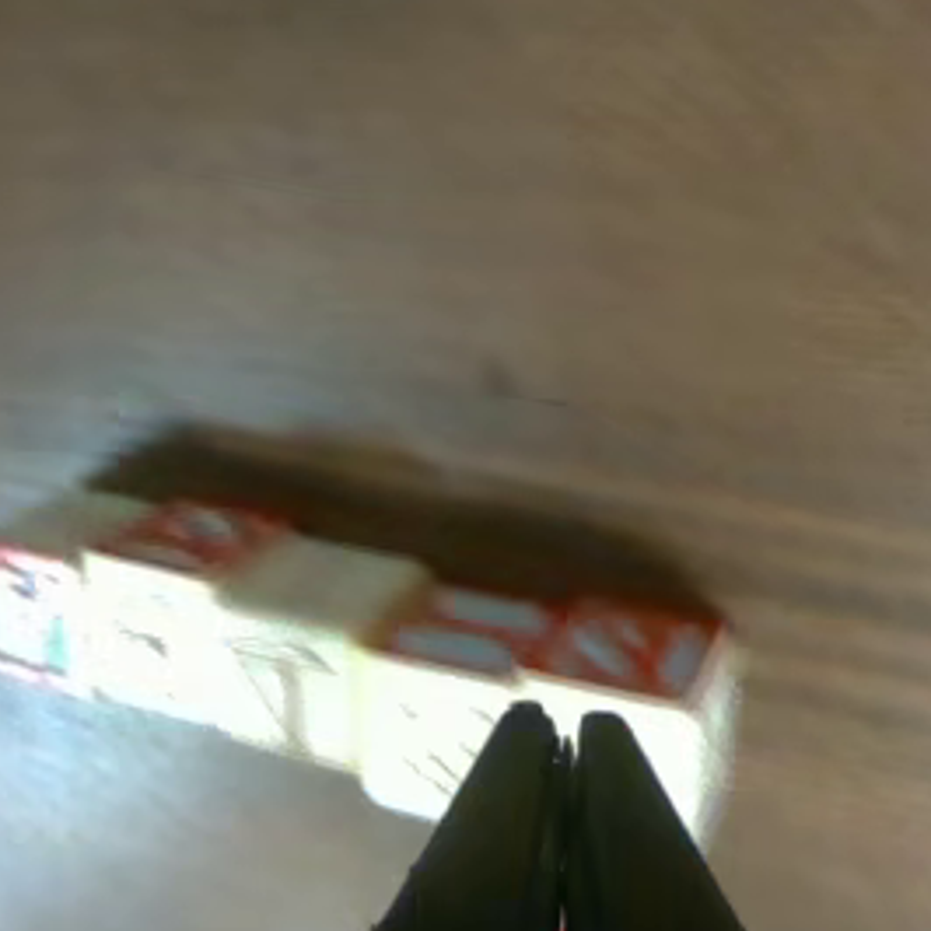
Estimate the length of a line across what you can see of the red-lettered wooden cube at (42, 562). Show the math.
Physical size ≈ 3.8 cm
Edge pixels: (5, 673), (65, 494)
Size in the image = √((65 - 5)² + (673 - 494)²) = 189 px
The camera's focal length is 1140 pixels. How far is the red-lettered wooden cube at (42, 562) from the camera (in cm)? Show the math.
Distance from the camera = focal length · physical size / size in the image = 1140 · 3.8 / 189 = 22.9 cm
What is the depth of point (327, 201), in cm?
21.3
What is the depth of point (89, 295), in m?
0.239
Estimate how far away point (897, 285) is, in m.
0.179
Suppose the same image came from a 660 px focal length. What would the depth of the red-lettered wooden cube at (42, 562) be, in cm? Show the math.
Distance from the camera = focal length · physical size / size in the image = 660 · 3.8 / 189 = 13.3 cm
